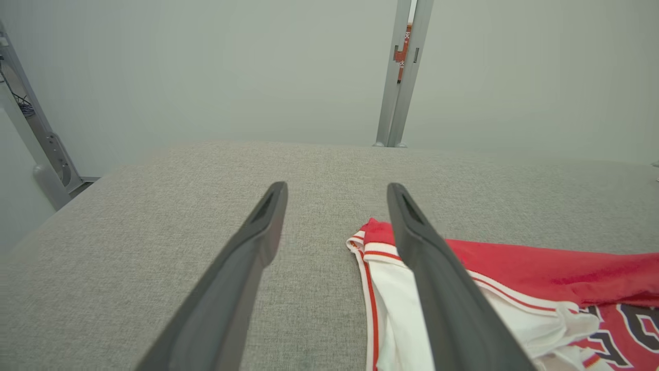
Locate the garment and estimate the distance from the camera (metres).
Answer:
[540, 279], 0.204 metres

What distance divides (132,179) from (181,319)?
36.1cm

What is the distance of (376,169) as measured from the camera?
359mm

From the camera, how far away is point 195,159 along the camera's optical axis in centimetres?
37.3

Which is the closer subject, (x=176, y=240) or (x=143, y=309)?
(x=143, y=309)

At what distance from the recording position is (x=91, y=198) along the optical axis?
0.299 metres

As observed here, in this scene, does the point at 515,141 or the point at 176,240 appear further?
the point at 515,141

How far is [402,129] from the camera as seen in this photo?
745 mm

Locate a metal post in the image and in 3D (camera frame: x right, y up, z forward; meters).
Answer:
(411, 77), at (0.214, 0.263, 0.664)

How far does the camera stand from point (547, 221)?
0.278 m

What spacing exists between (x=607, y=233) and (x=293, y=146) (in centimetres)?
42.5

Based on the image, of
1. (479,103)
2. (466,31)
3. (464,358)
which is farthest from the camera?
(479,103)

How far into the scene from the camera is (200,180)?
1.055ft

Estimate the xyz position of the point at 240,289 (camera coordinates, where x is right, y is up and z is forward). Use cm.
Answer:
(-2.4, -2.9, 6.5)

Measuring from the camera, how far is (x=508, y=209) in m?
0.293

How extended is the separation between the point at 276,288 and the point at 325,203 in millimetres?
111

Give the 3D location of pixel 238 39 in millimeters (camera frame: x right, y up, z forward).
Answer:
(-228, 339, 611)

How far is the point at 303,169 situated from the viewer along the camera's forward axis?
1.147ft

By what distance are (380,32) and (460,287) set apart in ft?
2.200
